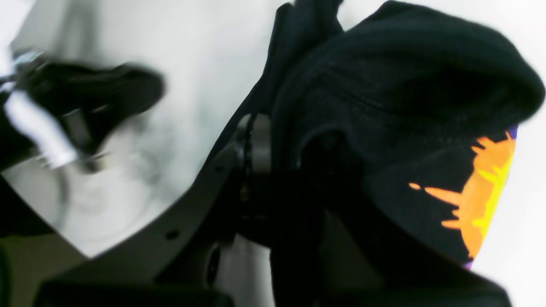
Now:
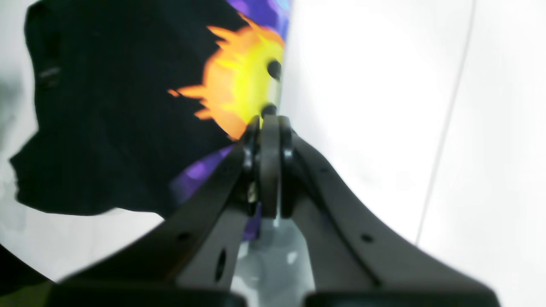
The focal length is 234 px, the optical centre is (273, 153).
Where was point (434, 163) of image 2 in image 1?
out of view
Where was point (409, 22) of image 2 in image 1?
out of view
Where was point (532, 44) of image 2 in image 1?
out of view
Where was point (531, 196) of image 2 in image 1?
out of view
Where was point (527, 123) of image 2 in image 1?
out of view
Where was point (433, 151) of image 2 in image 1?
out of view
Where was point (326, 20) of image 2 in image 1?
[541, 144]
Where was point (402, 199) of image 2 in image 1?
out of view
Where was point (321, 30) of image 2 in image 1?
[534, 152]
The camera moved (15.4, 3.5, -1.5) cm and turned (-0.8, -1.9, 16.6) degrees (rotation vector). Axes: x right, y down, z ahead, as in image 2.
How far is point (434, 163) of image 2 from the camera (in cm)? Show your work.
In image 1: out of view, so can't triangulate
Depth ≈ 16.4 cm
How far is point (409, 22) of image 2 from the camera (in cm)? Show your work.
In image 1: out of view, so can't triangulate
Depth ≈ 16.6 cm
